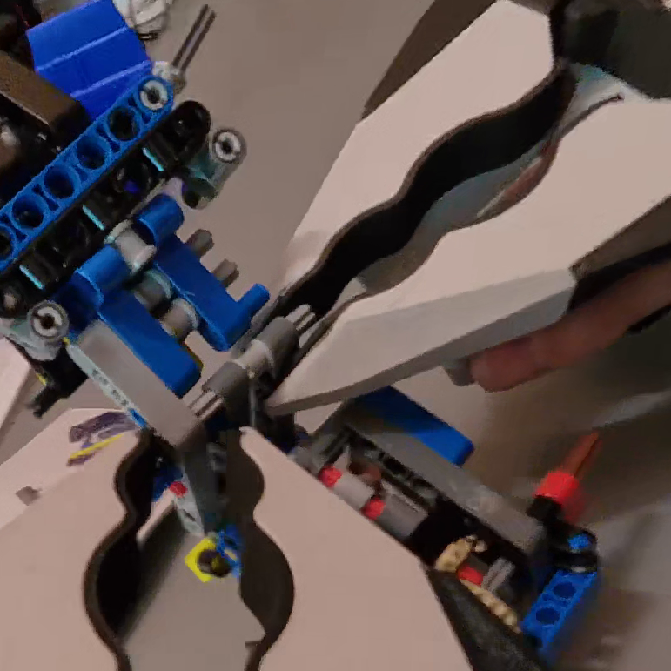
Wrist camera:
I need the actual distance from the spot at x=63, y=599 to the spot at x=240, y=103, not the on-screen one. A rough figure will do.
58 cm
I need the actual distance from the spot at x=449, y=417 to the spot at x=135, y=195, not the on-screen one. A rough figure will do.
16 cm
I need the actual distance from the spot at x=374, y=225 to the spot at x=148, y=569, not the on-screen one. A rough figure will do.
15 cm
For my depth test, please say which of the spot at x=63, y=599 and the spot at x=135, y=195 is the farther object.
the spot at x=135, y=195
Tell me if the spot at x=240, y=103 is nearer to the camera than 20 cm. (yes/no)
no
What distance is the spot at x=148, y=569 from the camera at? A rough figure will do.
24 cm
